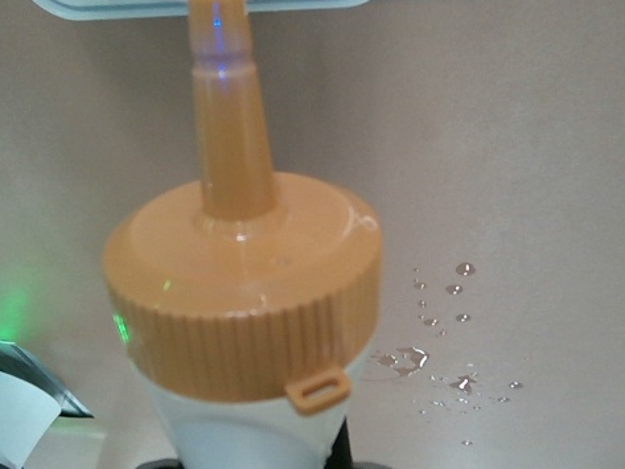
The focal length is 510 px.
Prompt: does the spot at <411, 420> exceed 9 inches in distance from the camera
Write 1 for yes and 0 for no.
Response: 1

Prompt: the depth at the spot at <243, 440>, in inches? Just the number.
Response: 3.5

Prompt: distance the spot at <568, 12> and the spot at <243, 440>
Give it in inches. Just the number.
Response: 8.4

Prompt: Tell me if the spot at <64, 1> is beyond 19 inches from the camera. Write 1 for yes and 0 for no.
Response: 0

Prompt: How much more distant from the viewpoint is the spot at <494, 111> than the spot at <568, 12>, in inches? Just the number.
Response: 1.5

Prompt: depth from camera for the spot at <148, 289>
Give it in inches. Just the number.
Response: 3.4

